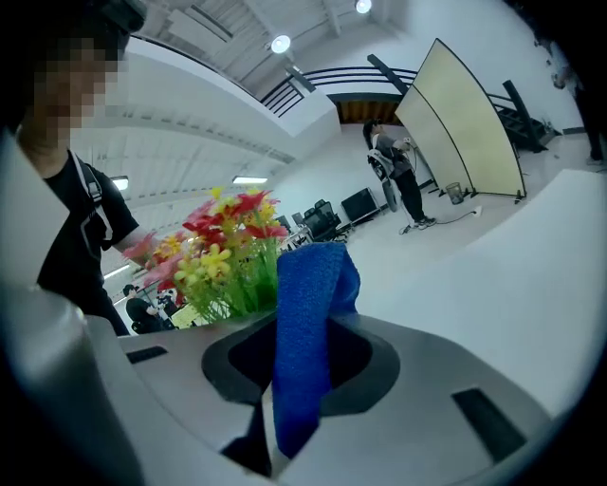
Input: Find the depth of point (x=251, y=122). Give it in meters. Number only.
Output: 1.68
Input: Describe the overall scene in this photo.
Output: A fisheye view shows a large indoor space with white walls, ceiling lights and an upper level with a dark railing. Red and yellow flowers and a blue cloth are close to the camera, above a grey device. People are in the room, and a tall cream folding screen stands in the background.
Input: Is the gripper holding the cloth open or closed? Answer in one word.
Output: Closed
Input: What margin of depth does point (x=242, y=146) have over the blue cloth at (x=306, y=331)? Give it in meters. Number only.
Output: 2.27
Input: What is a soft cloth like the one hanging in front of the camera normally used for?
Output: Wiping and cleaning surfaces
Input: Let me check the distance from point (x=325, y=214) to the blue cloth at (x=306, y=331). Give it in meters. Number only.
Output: 3.46
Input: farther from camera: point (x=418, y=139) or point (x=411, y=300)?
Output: point (x=418, y=139)
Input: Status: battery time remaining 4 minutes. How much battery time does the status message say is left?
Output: The status message says 4 minutes of battery time are left.
